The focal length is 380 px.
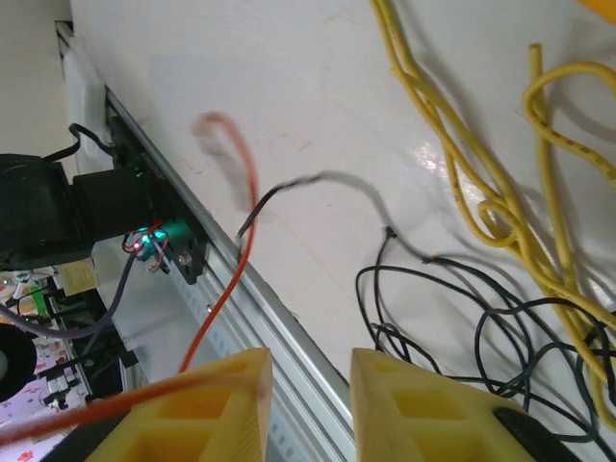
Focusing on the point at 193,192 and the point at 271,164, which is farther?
the point at 193,192

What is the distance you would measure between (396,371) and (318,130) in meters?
0.127

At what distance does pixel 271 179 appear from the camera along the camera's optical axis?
0.218 m

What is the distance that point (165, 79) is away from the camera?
291 millimetres

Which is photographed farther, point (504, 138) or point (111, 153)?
point (111, 153)

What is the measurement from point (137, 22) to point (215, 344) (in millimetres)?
287

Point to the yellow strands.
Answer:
[482, 184]

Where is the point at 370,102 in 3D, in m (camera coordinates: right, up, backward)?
(0.026, 0.051, -0.151)

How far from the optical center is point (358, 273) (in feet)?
0.598

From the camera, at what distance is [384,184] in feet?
0.515

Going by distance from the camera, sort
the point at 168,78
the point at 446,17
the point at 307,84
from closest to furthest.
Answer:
1. the point at 446,17
2. the point at 307,84
3. the point at 168,78

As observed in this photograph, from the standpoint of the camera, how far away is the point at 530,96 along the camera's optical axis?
0.330 feet

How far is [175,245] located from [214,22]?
0.658 ft

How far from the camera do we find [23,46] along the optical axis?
488mm

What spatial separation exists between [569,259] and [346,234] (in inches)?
3.68

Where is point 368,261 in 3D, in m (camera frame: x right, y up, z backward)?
(0.029, -0.014, -0.177)

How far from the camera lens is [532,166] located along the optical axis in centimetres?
11.2

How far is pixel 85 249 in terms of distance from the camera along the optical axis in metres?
0.316
